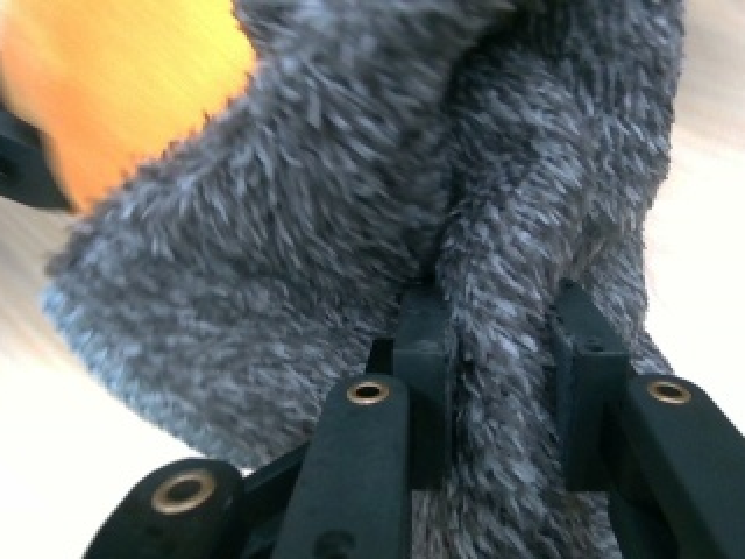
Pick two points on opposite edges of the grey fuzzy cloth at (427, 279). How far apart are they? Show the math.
Real span ≈ 12.1 cm
Opposite edges: (52, 279), (643, 279)
Apparent span = 643 - 52 = 591 px
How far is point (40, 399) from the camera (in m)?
0.169
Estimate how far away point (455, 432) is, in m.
0.083
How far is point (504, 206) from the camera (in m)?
0.087
